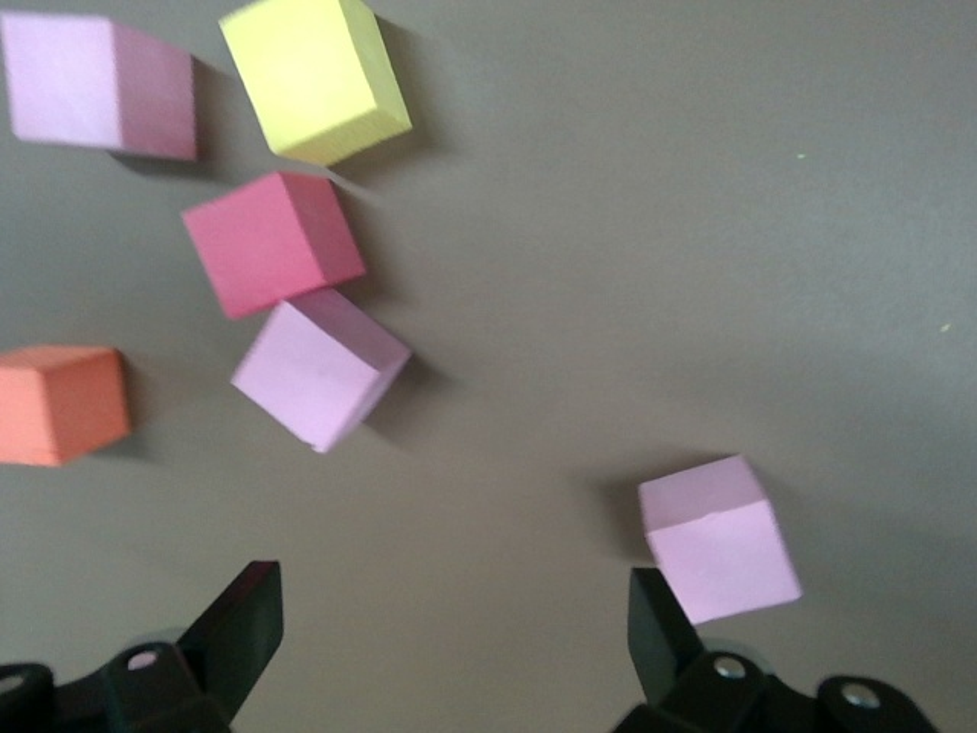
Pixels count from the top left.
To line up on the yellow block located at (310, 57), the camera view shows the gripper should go up.
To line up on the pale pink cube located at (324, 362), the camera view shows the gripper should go up.
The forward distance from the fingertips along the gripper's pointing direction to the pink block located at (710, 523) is thirteen centimetres.
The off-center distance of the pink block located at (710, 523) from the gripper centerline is twelve centimetres to the right.
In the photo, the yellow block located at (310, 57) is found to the left of the gripper.
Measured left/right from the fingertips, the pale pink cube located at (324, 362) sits eight centimetres to the left.
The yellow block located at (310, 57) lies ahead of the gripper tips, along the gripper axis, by thirteen centimetres.
